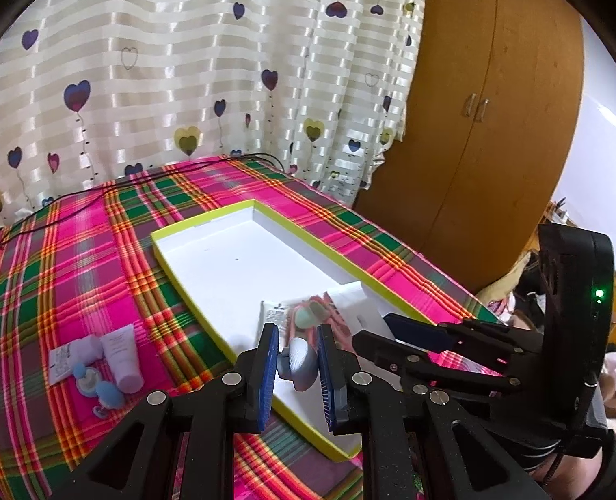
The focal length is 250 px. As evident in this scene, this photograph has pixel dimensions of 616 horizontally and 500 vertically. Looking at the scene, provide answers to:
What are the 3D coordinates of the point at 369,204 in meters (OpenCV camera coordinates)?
(0.289, -0.214, 1.147)

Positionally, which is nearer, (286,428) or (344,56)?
(286,428)

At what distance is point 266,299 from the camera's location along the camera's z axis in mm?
242

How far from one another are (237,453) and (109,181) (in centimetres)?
54.4

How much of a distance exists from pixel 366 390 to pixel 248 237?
27.2cm

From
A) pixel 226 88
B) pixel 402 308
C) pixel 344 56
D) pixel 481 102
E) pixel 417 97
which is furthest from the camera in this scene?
pixel 417 97

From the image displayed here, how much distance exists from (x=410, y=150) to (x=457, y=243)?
435mm

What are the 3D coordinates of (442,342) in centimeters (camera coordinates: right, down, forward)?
(9.6, 6.4, 15.2)

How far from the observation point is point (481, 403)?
0.246 ft

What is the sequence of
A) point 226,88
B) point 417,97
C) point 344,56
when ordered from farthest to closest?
point 417,97 → point 344,56 → point 226,88

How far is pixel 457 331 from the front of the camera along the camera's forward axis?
149 millimetres

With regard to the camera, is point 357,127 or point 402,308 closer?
point 402,308

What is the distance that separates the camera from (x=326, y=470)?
125 mm

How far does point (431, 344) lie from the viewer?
15.8 centimetres

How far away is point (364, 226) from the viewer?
1.321 feet

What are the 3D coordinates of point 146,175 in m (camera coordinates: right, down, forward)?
(-0.338, -0.164, 0.434)

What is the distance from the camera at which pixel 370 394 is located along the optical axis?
0.222 feet

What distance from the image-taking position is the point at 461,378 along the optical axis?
0.10 m

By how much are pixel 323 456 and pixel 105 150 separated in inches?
24.23

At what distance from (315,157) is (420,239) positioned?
0.59 meters

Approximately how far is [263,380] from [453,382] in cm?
9.3

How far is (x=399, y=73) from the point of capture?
2.352 feet

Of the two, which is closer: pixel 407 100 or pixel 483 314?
pixel 483 314
